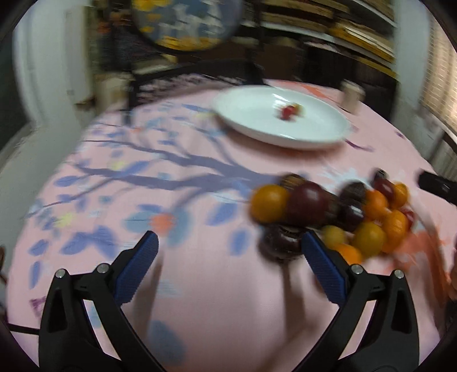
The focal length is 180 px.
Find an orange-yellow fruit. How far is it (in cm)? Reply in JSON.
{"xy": [268, 202], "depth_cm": 14.7}
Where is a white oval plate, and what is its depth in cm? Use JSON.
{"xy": [251, 109], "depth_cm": 33.7}
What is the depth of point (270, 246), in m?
0.127
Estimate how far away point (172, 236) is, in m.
0.151
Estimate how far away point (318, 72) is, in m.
2.139
